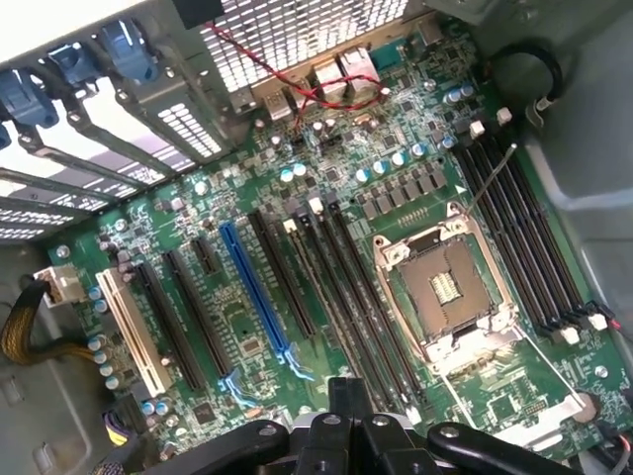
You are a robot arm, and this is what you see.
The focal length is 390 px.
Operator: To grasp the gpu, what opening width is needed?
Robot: I don't see any gpu in this image.
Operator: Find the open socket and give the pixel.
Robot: (447, 288)
